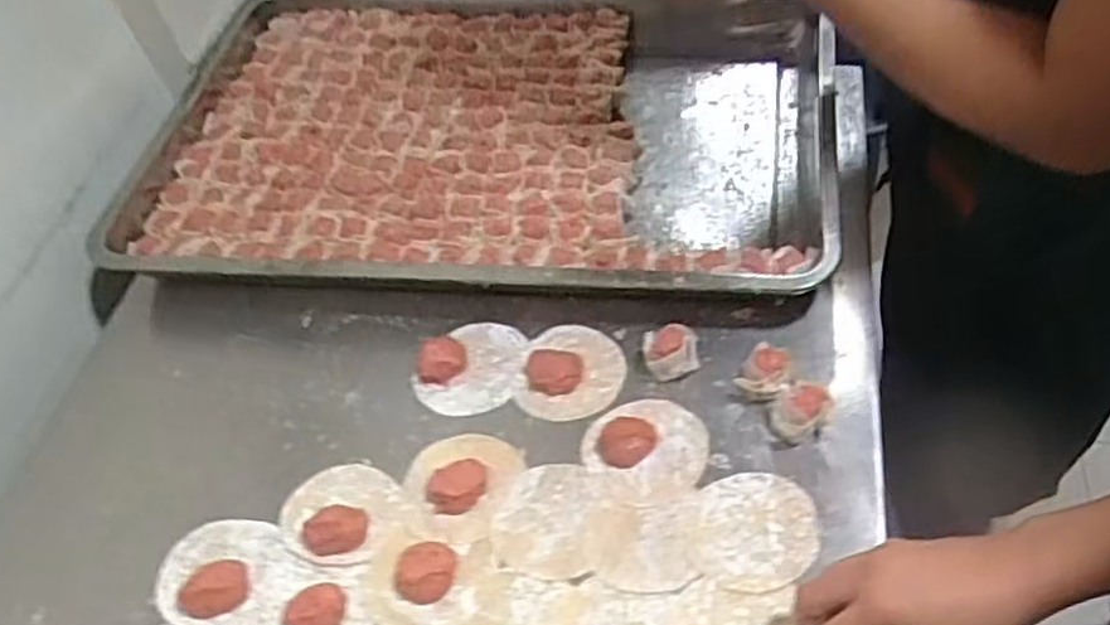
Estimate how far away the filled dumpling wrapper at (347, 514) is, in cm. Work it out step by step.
Endpoints: (279, 512), (398, 511)
True span ≈ 7.9 cm
Span in pixels = √((398 - 279)² + (512 - 511)²) = 119 px
Focal length ≈ 890 px
Distance = focal length × true span / span in pixels = 890 × 7.9 / 119 = 59.1 cm
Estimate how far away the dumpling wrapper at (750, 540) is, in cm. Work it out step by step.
Endpoints: (695, 533), (820, 533)
True span ≈ 8.0 cm
Span in pixels = 820 - 695 = 125 px
Distance = focal length × true span / span in pixels = 890 × 8.0 / 125 = 57.0 cm
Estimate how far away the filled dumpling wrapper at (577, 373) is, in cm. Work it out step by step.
Endpoints: (515, 376), (627, 376)
True span ≈ 8.2 cm
Span in pixels = 627 - 515 = 112 px
Distance = focal length × true span / span in pixels = 890 × 8.2 / 112 = 65.2 cm
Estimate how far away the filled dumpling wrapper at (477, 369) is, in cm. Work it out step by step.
Endpoints: (416, 363), (521, 363)
True span ≈ 7.8 cm
Span in pixels = 521 - 416 = 105 px
Distance = focal length × true span / span in pixels = 890 × 7.8 / 105 = 66.1 cm
